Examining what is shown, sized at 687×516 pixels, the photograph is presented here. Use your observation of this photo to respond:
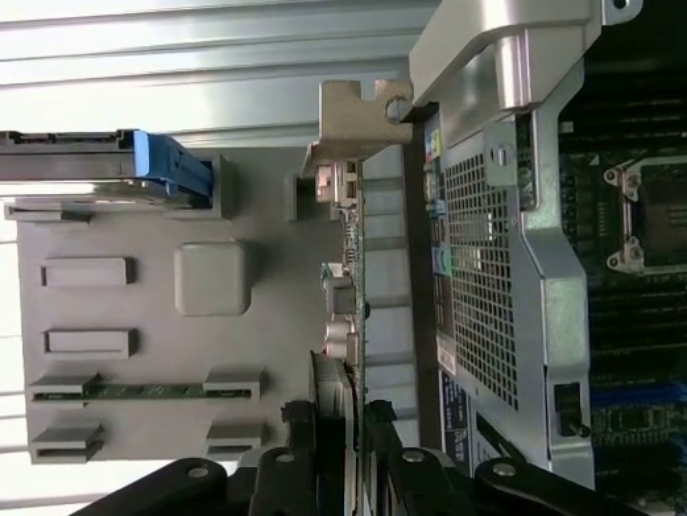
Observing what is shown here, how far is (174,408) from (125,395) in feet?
0.118

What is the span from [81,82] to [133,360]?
0.188 metres

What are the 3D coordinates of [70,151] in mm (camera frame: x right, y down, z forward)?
(-101, -40, 187)

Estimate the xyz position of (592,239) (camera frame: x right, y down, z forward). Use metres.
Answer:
(0.160, -0.012, 0.342)

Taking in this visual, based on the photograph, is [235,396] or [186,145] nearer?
[235,396]

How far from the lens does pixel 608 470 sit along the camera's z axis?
0.353 metres

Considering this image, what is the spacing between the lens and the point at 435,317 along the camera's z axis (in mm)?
338

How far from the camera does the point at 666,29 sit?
24.6cm

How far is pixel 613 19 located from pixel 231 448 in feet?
0.984

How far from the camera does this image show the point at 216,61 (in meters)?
0.340

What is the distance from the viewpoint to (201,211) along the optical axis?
30.1 centimetres

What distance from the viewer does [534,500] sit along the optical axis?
0.094m

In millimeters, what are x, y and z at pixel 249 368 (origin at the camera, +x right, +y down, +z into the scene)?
(-63, 74, 345)

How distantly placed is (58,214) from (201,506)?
0.252m

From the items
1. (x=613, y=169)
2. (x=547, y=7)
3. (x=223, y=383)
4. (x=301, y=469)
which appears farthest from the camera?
(x=613, y=169)

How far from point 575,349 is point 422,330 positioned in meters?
0.154

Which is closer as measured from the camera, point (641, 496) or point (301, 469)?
point (301, 469)

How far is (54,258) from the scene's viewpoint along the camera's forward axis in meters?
0.329

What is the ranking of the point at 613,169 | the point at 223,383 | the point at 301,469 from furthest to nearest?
the point at 613,169 → the point at 223,383 → the point at 301,469

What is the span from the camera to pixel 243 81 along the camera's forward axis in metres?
0.342

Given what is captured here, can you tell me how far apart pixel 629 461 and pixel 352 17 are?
1.144ft

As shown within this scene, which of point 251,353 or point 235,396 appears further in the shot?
point 251,353

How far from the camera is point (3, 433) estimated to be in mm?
341
